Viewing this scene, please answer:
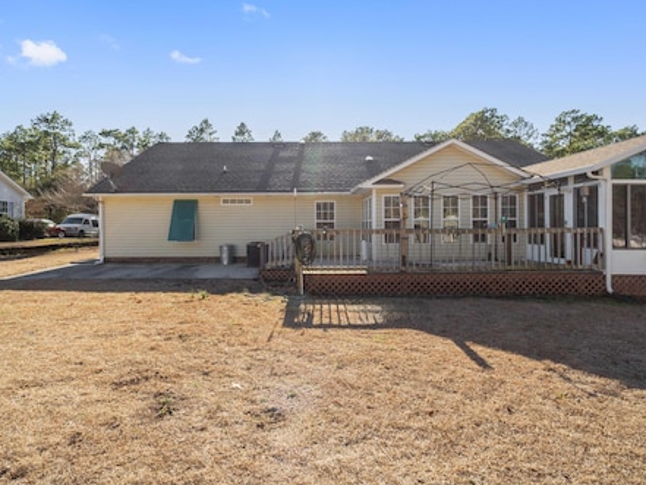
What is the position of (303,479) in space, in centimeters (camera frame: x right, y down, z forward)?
(-13, 156, 287)

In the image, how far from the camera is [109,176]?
1557cm

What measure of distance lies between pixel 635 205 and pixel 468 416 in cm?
838

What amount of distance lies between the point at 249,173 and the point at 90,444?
13827mm

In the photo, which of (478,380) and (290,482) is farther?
(478,380)

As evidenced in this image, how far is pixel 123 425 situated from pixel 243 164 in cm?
1459

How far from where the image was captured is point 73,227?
28.4 m

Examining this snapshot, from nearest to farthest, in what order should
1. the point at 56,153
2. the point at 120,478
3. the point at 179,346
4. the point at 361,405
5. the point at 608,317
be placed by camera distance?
the point at 120,478 < the point at 361,405 < the point at 179,346 < the point at 608,317 < the point at 56,153

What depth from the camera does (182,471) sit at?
2.93 m

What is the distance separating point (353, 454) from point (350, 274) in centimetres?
678

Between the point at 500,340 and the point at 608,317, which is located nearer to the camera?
the point at 500,340

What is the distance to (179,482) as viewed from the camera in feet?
9.18

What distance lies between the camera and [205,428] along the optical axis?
11.6ft

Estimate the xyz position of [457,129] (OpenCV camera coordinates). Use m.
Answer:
(13.58, -11.49, 42.26)

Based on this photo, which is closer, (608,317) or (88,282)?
(608,317)

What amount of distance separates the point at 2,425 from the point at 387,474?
10.3 ft

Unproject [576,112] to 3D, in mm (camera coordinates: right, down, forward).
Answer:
(24091, -12508, 40004)

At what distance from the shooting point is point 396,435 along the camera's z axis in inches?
136

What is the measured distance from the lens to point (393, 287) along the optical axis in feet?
32.2

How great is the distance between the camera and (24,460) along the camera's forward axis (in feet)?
9.86

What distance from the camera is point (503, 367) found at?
515 centimetres

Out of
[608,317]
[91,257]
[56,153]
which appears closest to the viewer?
[608,317]

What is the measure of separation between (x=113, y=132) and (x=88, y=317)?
52.0m
